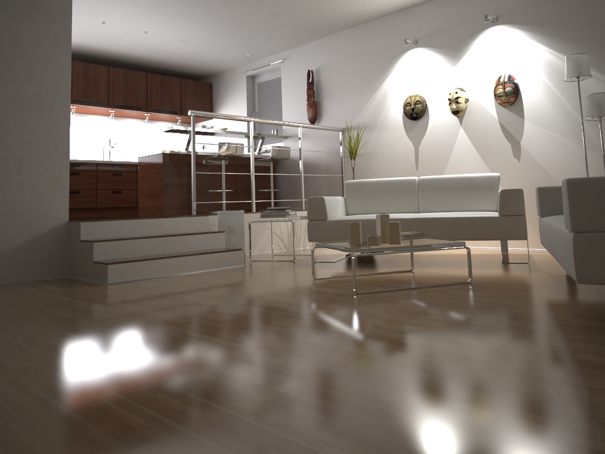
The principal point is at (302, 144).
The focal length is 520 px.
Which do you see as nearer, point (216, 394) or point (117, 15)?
point (216, 394)

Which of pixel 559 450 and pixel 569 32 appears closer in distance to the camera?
pixel 559 450

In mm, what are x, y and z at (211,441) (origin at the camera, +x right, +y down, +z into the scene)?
(-201, 659, 1149)

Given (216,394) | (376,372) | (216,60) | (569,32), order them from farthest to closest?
(216,60) → (569,32) → (376,372) → (216,394)

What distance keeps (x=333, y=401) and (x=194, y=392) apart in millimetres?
399

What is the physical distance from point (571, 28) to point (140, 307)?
4433 mm

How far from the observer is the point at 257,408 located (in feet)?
4.34

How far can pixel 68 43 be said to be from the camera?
14.5 feet

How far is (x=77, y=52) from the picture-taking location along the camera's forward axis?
24.5ft

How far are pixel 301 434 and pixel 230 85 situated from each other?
777 centimetres

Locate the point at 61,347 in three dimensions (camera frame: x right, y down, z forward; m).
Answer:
(-0.93, 0.78, 1.99)

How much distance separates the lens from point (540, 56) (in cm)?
504

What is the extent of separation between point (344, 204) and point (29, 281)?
2.76 metres

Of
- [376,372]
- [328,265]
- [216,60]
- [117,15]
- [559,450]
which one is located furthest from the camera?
[216,60]

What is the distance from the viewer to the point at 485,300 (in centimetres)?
261

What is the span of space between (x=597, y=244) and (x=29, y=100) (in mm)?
4029

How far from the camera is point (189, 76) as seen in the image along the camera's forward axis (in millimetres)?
9024

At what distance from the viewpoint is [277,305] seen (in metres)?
2.67

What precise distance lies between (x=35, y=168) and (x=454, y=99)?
4066mm

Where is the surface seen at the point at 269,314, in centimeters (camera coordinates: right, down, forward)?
(-16, 81, 246)

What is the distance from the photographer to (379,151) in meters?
6.37

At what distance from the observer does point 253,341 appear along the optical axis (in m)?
1.99

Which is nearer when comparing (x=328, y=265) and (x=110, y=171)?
(x=328, y=265)
